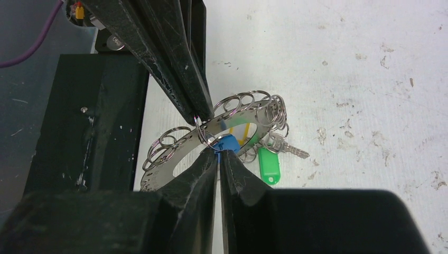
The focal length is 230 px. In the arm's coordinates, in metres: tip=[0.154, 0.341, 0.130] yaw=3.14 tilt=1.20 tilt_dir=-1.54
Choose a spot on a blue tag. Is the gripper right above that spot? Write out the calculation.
Blue tag: pixel (227, 144)
Where the gripper would land: (217, 154)
Gap right in the picture ≈ 0.007 m
Gap up in the picture ≈ 0.007 m
Picture right, in the arm's axes = (cos(yaw), sin(yaw)) = (cos(3.14), sin(3.14)) = (-1.000, 0.002)
Picture up, in the arm's axes = (-sin(yaw), cos(yaw)) = (-0.002, -1.000)
Move = gap right × picture right + gap up × picture up = 0.007 × (-1.000, 0.002) + 0.007 × (-0.002, -1.000) = (-0.007, -0.007) m
New position = tip + move = (0.154, 0.341) + (-0.007, -0.007) = (0.147, 0.334) m
Distance to move = √((-0.007)² + (-0.007)²) = 0.010 m
Lined up (within 0.02 m)? 0.010 < 0.02, so yes
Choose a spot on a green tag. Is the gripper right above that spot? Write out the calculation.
Green tag: pixel (268, 158)
Where the gripper would land: (217, 154)
Gap right in the picture ≈ 0.048 m
Gap up in the picture ≈ 0.019 m
Picture right, in the arm's axes = (cos(yaw), sin(yaw)) = (cos(3.14), sin(3.14)) = (-1.000, 0.002)
Picture up, in the arm's axes = (-sin(yaw), cos(yaw)) = (-0.002, -1.000)
Move = gap right × picture right + gap up × picture up = 0.048 × (-1.000, 0.002) + 0.019 × (-0.002, -1.000) = (-0.048, -0.019) m
New position = tip + move = (0.154, 0.341) + (-0.048, -0.019) = (0.106, 0.322) m
Distance to move = √((-0.048)² + (-0.019)²) = 0.052 m
Lined up (within 0.02 m)? 0.052 ≥ 0.02, so no
